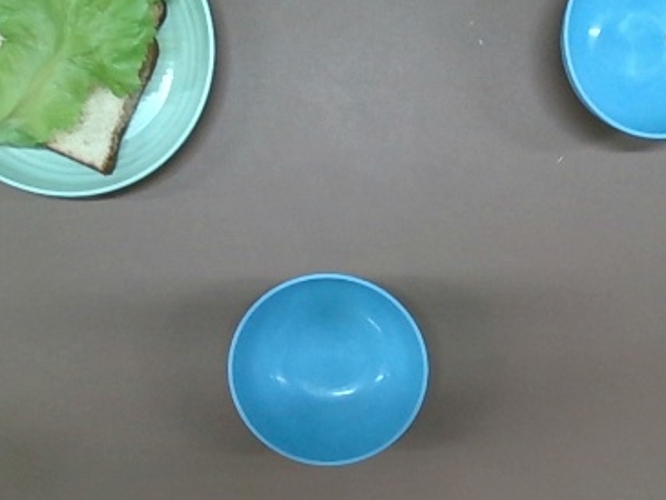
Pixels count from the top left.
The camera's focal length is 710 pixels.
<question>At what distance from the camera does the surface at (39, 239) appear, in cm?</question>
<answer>roughly 51.9 centimetres</answer>
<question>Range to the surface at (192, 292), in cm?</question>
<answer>roughly 52.1 centimetres</answer>
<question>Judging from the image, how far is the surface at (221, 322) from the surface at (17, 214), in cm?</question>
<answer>roughly 16.0 centimetres</answer>
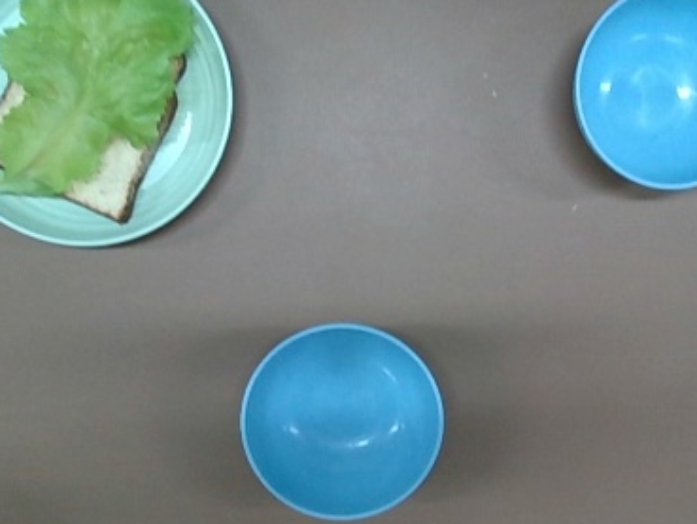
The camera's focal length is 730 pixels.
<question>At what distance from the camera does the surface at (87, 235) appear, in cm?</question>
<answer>roughly 51.0 centimetres</answer>
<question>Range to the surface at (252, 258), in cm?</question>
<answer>roughly 52.9 centimetres</answer>
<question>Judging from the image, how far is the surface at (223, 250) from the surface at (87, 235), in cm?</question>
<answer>roughly 9.0 centimetres</answer>
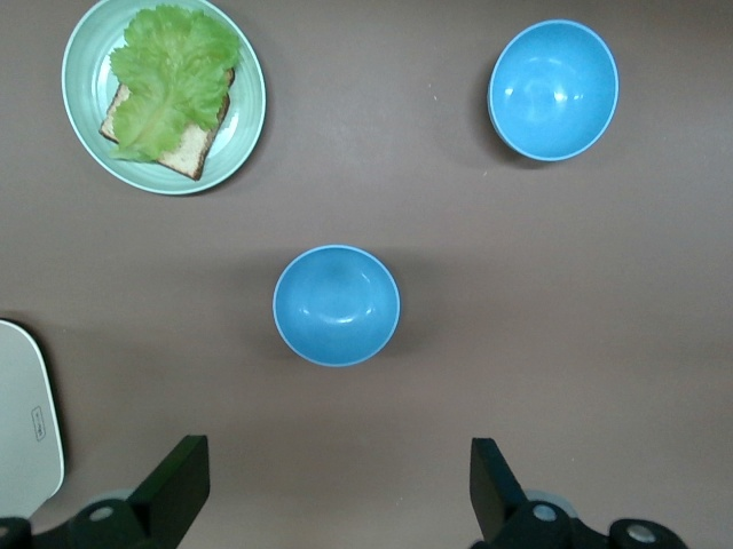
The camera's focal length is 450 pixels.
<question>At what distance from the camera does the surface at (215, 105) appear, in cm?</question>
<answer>roughly 44.4 centimetres</answer>
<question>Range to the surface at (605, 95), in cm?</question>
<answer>roughly 45.4 centimetres</answer>
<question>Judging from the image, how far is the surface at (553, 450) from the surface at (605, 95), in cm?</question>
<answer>roughly 43.4 centimetres</answer>
